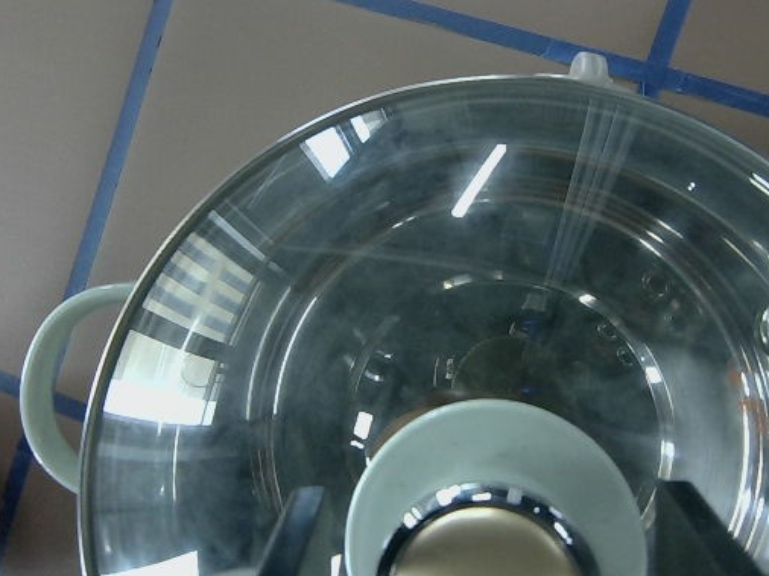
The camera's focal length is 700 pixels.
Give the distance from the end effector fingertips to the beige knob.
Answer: 0.9 inches
